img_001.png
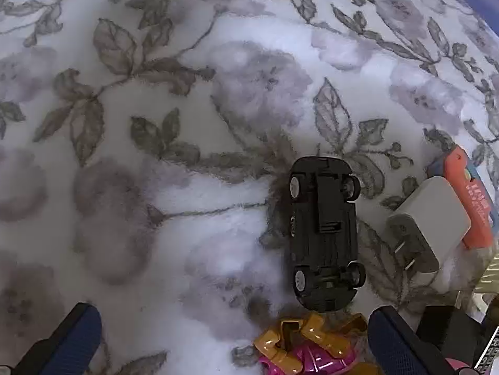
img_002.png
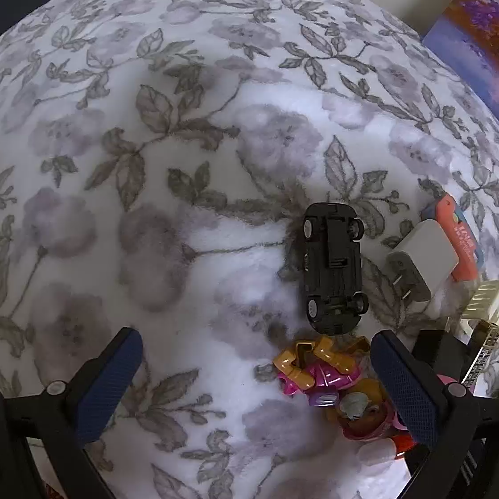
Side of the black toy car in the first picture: right.
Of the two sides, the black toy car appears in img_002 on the right.
